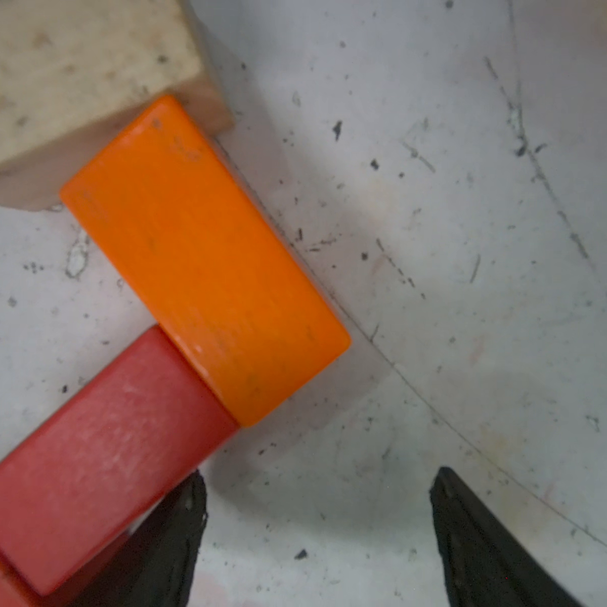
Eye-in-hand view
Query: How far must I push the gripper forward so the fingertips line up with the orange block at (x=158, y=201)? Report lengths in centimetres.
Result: 0.5
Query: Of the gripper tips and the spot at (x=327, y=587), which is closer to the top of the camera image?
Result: the gripper tips
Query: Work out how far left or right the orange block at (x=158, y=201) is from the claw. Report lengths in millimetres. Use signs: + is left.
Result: 31
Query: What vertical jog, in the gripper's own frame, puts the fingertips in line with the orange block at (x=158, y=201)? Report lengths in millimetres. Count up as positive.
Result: 74
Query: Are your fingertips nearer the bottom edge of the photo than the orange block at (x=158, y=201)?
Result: yes
